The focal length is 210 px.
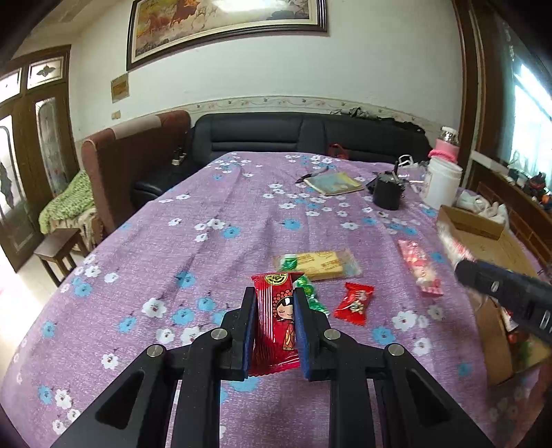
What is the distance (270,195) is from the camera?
0.39 metres

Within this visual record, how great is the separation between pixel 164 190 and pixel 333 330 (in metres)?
1.20

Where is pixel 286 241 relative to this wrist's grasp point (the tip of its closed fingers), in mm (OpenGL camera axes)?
(17, 30, -139)

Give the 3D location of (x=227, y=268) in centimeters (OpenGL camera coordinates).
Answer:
(-5.0, -3.4, -23.1)

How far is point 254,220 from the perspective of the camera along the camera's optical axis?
1.010 feet

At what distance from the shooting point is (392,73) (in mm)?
1050

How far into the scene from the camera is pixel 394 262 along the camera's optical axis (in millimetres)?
232

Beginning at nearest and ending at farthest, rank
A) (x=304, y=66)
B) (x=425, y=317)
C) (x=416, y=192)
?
(x=425, y=317) → (x=416, y=192) → (x=304, y=66)

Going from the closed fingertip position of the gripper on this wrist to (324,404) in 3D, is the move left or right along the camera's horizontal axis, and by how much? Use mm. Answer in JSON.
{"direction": "right", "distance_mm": 38}

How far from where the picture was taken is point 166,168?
1.25m

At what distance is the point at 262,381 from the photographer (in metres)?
0.13

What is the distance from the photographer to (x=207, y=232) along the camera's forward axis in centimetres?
28.0

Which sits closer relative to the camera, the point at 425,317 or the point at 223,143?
the point at 425,317

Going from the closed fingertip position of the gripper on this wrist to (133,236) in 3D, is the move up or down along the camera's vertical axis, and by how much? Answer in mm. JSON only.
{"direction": "up", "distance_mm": 37}

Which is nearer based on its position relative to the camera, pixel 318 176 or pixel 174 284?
pixel 174 284

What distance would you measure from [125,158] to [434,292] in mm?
1427

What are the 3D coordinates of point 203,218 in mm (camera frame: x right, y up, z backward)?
(-106, 29, -312)

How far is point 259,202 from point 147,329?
0.27m

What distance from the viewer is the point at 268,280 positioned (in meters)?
0.12

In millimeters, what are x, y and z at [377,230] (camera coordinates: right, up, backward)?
(156, 11, -289)

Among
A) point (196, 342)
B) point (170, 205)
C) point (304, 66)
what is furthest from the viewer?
point (304, 66)

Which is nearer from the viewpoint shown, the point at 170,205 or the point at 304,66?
the point at 170,205

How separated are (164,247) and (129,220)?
0.395 ft

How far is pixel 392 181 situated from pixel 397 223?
81 mm

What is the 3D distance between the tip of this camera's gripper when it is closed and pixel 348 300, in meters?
0.10

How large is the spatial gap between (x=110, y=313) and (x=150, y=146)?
1362 mm

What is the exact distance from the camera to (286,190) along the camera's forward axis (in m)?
0.40
